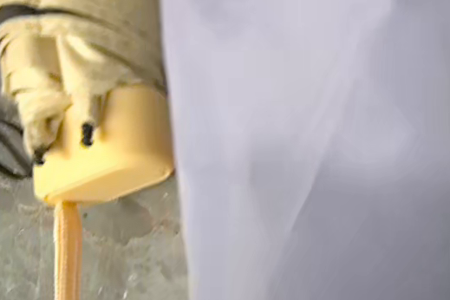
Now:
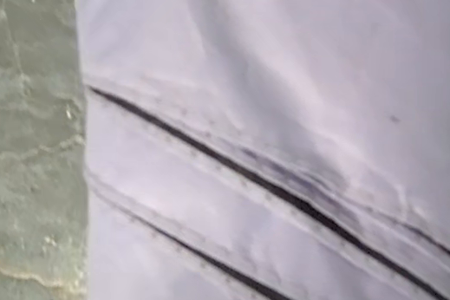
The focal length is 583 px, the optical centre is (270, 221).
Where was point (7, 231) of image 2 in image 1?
out of view
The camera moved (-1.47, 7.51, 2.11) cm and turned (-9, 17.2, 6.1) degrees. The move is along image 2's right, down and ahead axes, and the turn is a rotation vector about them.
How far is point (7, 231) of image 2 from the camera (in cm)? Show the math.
In image 1: out of view, so can't triangulate
Depth by eye ≈ 16.2 cm
